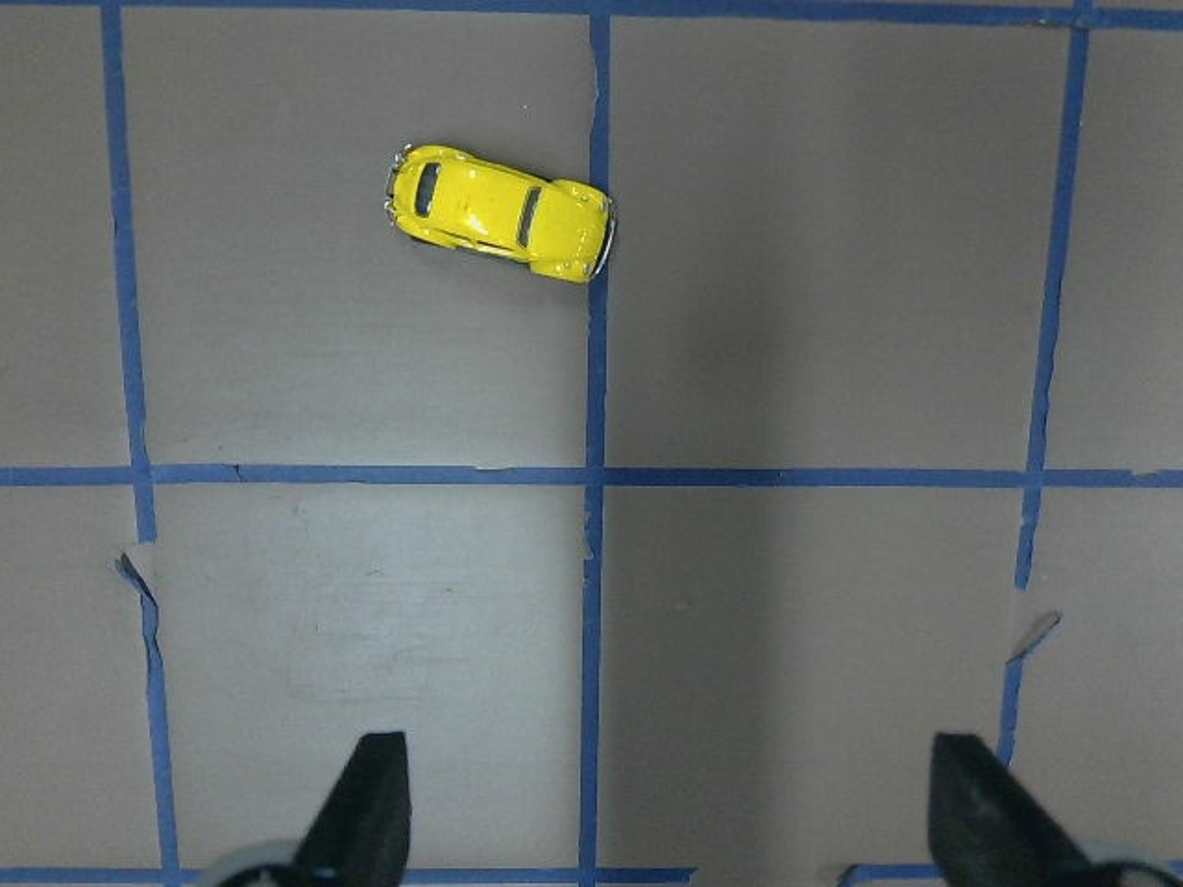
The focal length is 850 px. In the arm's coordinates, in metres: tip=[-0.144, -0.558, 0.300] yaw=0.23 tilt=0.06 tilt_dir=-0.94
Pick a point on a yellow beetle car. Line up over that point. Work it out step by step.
Yellow beetle car: at (457, 202)
Going straight down, the gripper lands at: (605, 460)
Offset right in the image ≈ -0.070 m
Offset up in the image ≈ 0.134 m
Image right, in the arm's axes = (cos(yaw), sin(yaw)) = (cos(0.23), sin(0.23)) = (0.974, 0.228)
Image up, in the arm's axes = (-sin(yaw), cos(yaw)) = (-0.228, 0.974)
Move = offset right · image right + offset up · image up = -0.070 · (0.974, 0.228) + 0.134 · (-0.228, 0.974) = (-0.099, 0.115) m
Target = tip + move = (-0.144, -0.558) + (-0.099, 0.115) = (-0.243, -0.443) m
Distance to move = √((-0.099)² + 0.115²) = 0.152 m
Lined up to begin with (within 0.02 m)? 0.152 ≥ 0.02, so no
